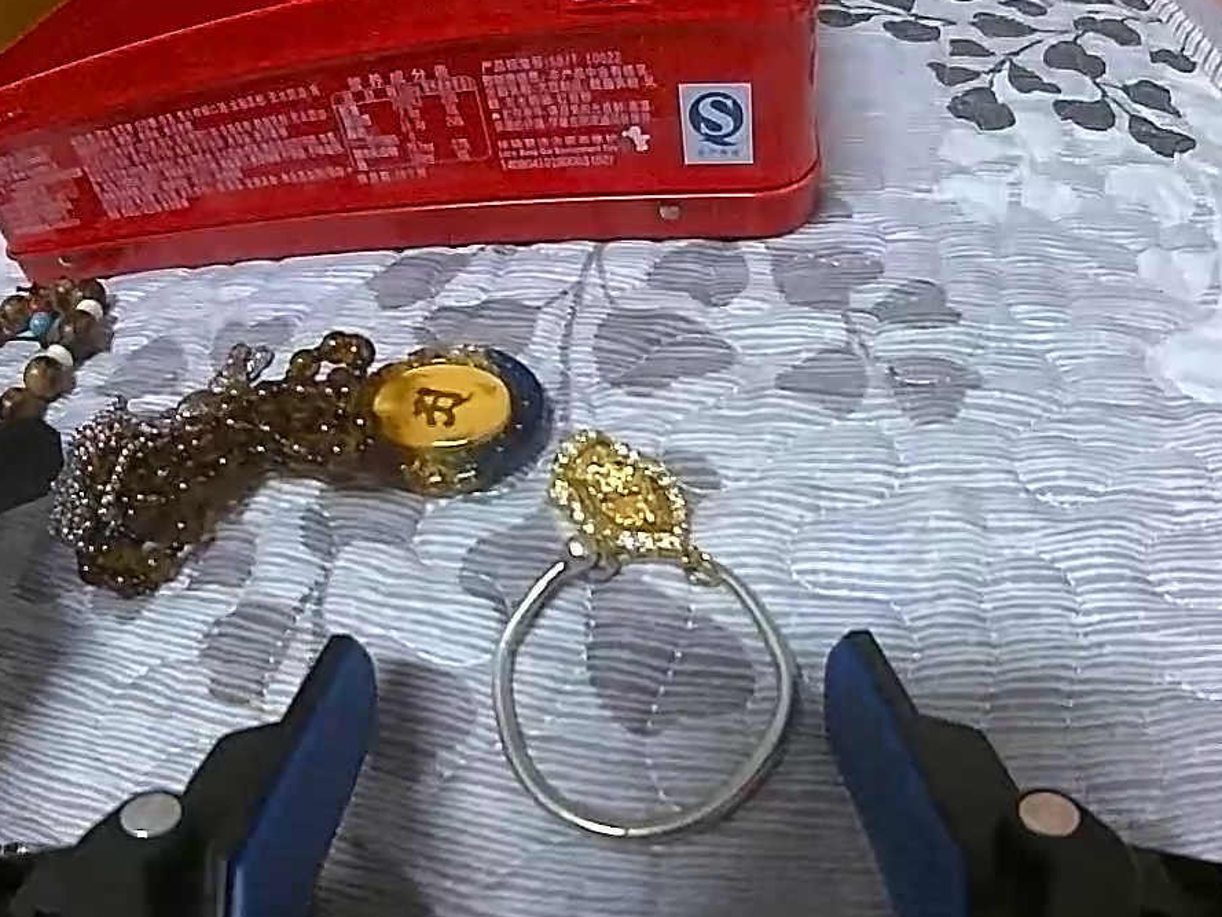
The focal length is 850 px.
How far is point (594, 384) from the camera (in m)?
0.164
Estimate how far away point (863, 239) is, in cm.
18.2
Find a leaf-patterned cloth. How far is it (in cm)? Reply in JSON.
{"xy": [1098, 400], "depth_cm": 14.4}
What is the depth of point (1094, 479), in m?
0.134
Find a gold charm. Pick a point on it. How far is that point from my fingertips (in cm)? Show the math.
Where the fingertips would meet: at (609, 676), depth: about 12.9 cm
Gold charm: at (626, 505), depth: about 14.0 cm
Ahead = object depth - fingertip depth = 14.0 - 12.9 = 1.1 cm
Right of the fingertips: about 0.3 cm
Down from the fingertips: about -2.6 cm
Distance = sqrt(ahead^2 + right^2 + down^2) = sqrt(1.1^2 + 0.3^2 + (-2.6)^2) = 2.8 cm
